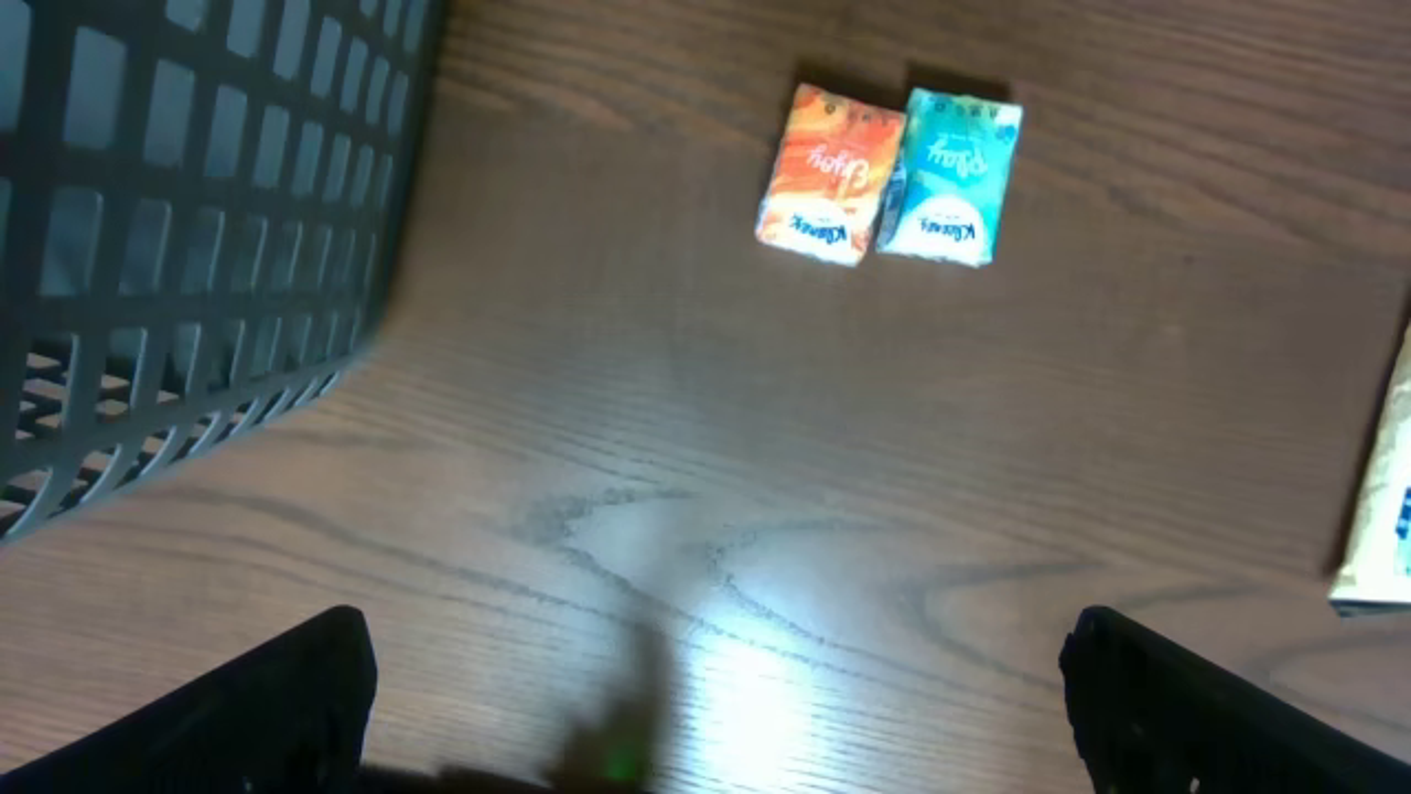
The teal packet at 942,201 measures 0.050m across.
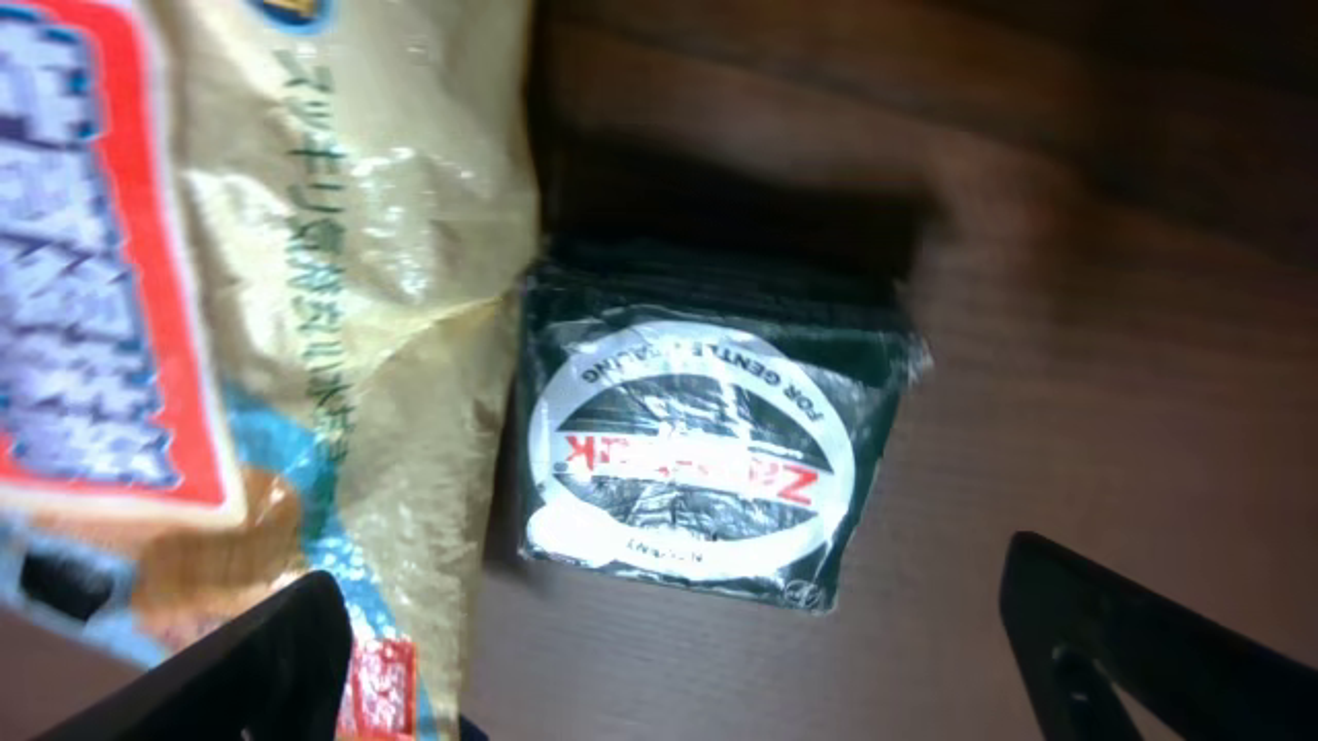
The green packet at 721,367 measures 0.061m across.
